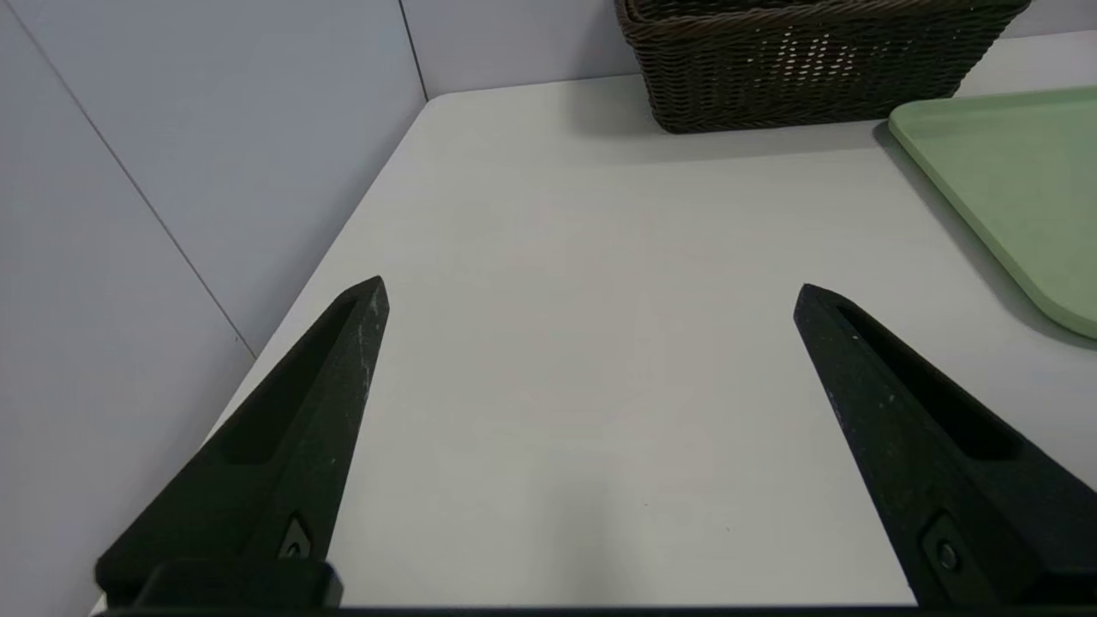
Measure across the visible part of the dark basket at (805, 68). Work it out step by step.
Real span ≈ 24.8 cm
Edges: (639, 67), (972, 67)
Apparent span = 972 − 639 = 333 px
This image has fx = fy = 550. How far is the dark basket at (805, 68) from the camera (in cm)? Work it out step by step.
Depth = focal length × real span / apparent span = 550 × 24.8 / 333 = 41.0 cm
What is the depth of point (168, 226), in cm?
29.1
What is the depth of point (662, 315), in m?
0.313
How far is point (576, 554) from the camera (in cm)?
21.8
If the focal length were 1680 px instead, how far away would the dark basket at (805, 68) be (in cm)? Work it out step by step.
Depth = focal length × real span / apparent span = 1680 × 24.8 / 333 = 125.1 cm
